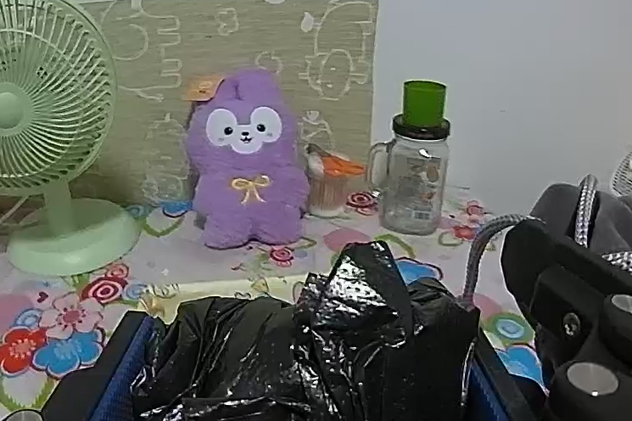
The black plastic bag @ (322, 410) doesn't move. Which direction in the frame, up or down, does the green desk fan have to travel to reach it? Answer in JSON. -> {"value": "down"}
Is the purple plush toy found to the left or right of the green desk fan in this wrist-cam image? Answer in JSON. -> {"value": "right"}
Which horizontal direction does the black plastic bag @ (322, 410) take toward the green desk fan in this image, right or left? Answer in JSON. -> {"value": "left"}
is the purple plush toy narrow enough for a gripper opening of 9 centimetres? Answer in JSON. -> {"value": false}
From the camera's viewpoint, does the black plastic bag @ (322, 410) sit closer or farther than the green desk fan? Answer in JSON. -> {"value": "closer"}
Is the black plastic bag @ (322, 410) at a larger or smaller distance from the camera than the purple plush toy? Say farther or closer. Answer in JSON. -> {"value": "closer"}
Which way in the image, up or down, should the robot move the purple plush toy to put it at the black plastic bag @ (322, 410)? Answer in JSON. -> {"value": "down"}
